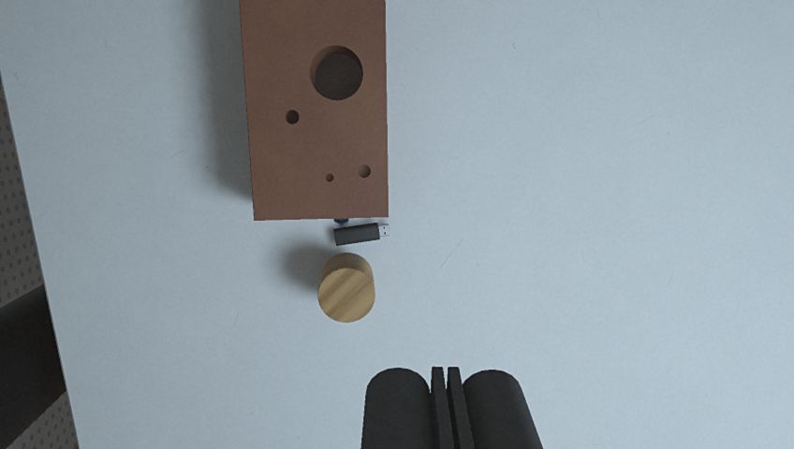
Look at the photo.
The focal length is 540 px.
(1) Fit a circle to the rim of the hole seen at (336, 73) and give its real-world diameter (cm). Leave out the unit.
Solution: 3
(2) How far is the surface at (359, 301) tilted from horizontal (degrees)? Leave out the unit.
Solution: 0
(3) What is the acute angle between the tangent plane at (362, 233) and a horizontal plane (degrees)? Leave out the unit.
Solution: 2
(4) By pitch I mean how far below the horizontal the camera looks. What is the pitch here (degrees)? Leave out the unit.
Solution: 77
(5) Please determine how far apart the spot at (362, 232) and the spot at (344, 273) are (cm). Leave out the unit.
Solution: 4
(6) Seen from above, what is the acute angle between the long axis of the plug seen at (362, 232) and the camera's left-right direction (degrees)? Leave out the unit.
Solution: 8
